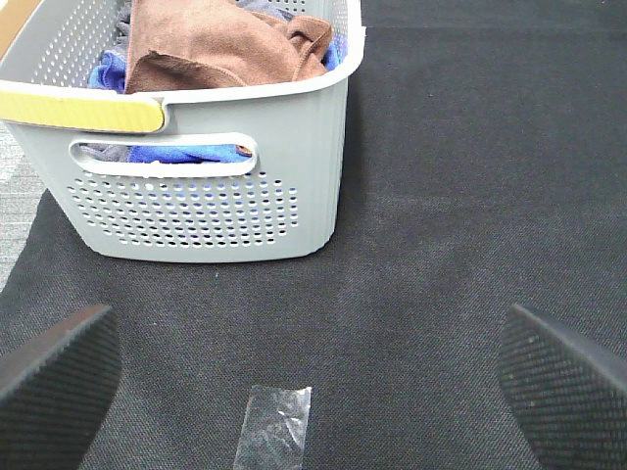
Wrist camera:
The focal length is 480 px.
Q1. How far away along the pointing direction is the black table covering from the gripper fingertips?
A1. 351 millimeters.

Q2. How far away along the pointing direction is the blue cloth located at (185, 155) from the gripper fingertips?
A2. 277 millimeters.

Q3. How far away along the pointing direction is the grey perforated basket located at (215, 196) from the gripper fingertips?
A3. 233 millimeters.

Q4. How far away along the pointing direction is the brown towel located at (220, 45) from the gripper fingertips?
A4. 413 millimeters.

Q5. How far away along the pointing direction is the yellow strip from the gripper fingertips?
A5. 187 millimeters.

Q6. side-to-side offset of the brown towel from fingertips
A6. 85 millimeters to the left.

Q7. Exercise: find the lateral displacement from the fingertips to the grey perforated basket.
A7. 67 millimeters to the left.

